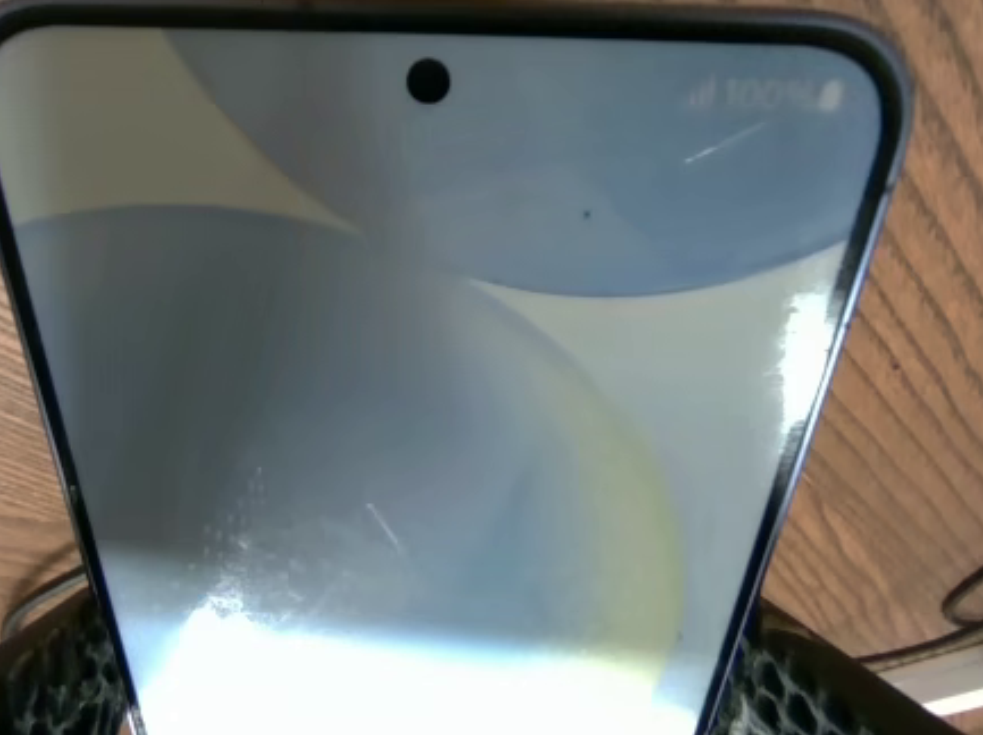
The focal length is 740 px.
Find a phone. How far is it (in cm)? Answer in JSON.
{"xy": [437, 250], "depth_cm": 6.1}
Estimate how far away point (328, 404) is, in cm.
6.8
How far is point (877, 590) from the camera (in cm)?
33.8
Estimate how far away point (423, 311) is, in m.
0.06
